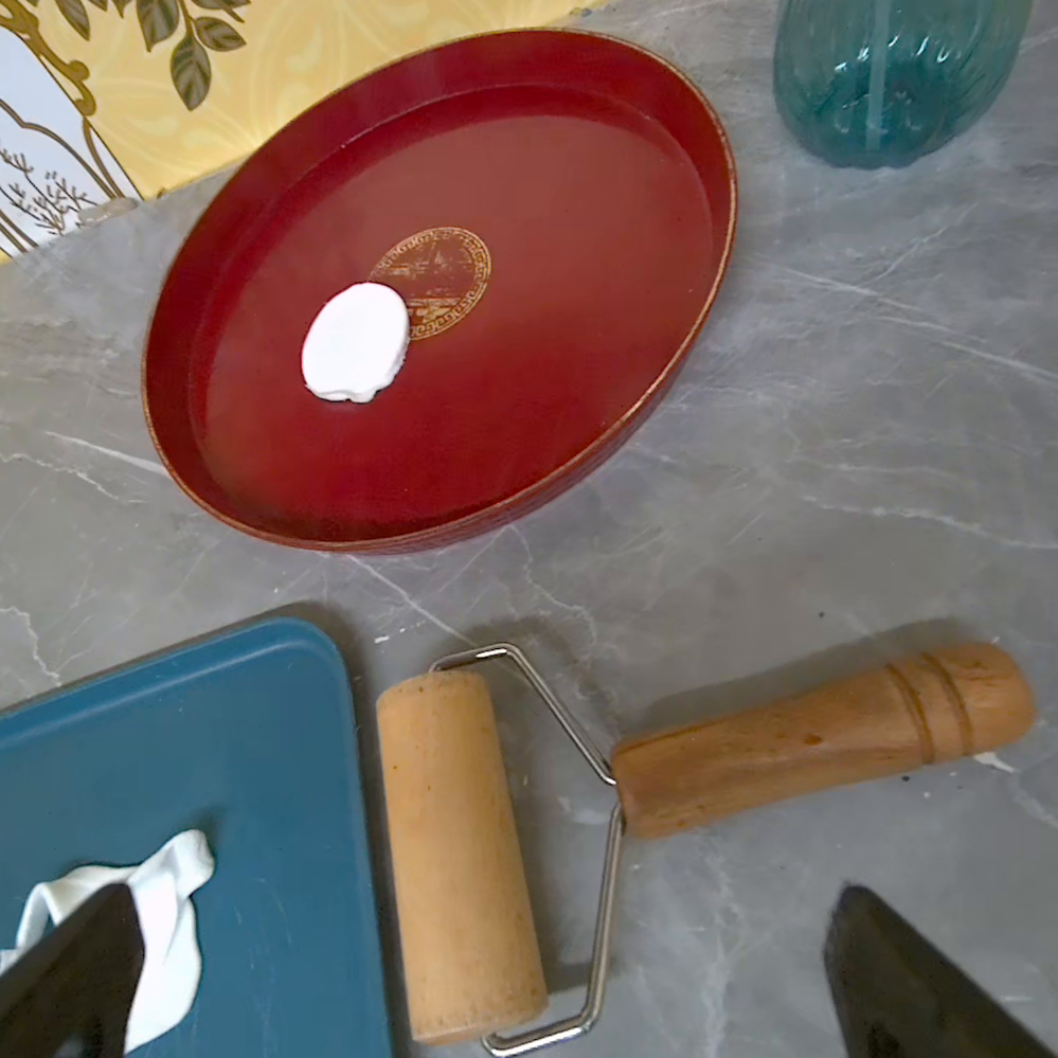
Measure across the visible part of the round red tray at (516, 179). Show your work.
Physical size ≈ 29.6 cm
Edges: (160, 452), (725, 138)
Apparent size = √((725 − 160)² + (452 − 138)²) = 646 px
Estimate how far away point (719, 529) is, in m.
0.27
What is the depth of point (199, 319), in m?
0.41
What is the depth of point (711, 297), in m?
0.28
